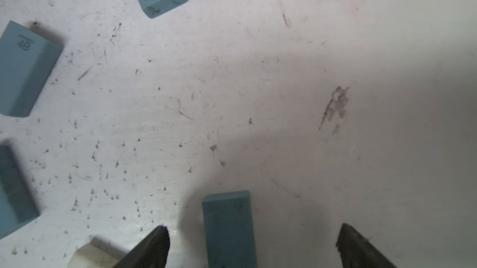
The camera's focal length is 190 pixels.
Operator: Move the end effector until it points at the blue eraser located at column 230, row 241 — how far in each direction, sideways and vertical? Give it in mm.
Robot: Shift it 12 mm to the left and 3 mm down.
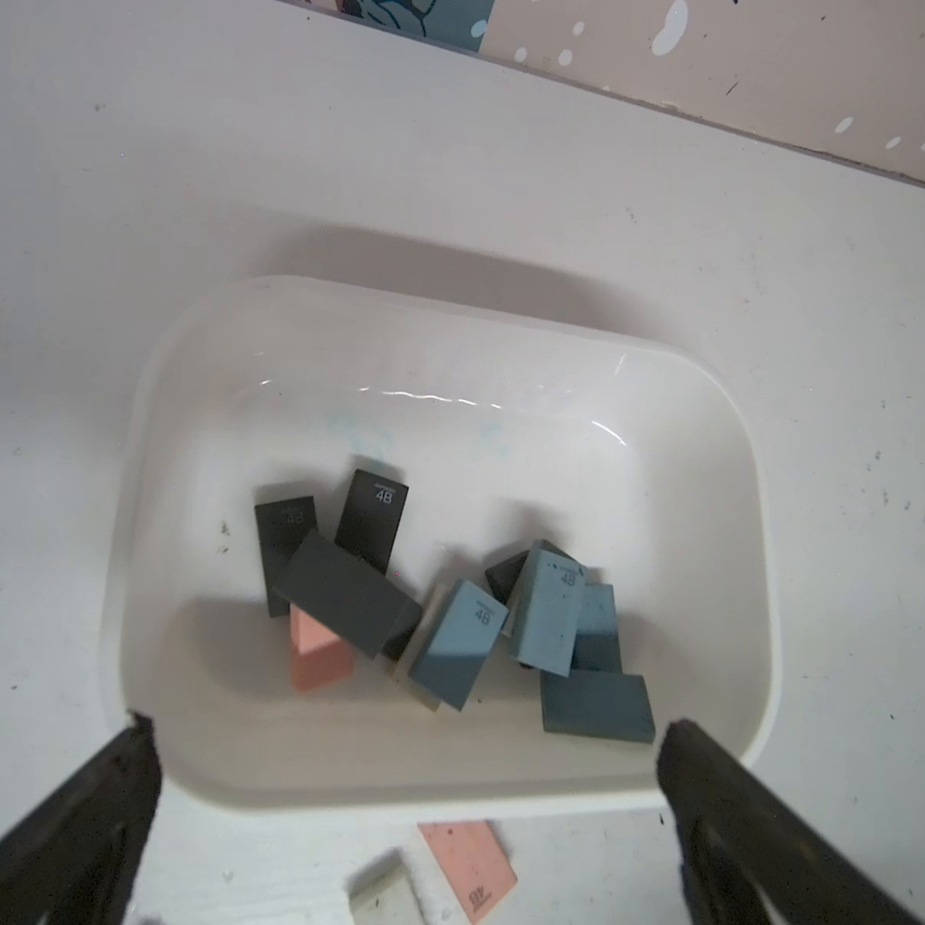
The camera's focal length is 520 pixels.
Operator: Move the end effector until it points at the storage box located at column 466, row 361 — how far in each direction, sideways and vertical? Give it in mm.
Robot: Shift it 28 mm to the right and 19 mm up.
